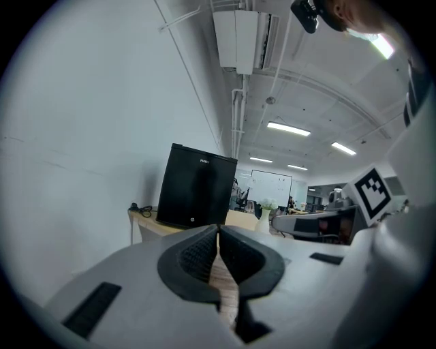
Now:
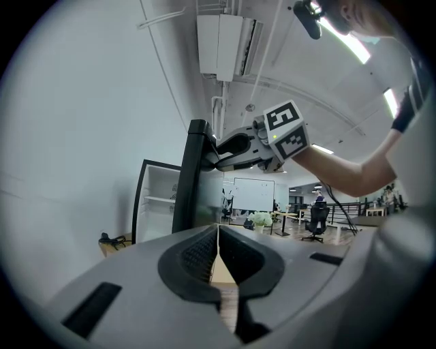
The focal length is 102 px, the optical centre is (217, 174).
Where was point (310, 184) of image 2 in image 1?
[330, 185]
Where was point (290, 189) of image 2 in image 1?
[309, 188]
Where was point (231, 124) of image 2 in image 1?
[251, 116]
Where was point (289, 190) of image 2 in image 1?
[308, 189]
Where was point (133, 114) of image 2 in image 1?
[162, 107]
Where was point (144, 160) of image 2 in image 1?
[173, 144]
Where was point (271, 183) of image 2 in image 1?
[289, 178]
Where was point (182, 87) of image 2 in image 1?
[203, 81]
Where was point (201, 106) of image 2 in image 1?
[223, 98]
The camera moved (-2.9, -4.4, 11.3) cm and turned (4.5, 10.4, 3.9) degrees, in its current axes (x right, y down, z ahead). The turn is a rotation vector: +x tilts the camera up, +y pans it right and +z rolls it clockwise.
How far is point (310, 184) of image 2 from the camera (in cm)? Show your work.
Same point in image 1: (330, 185)
Lens distortion: too large to triangulate
Depth by eye ~ 464.5 cm
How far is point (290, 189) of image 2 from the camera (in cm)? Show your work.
Same point in image 1: (309, 188)
Lens distortion: too large to triangulate
Depth by eye ~ 519.2 cm
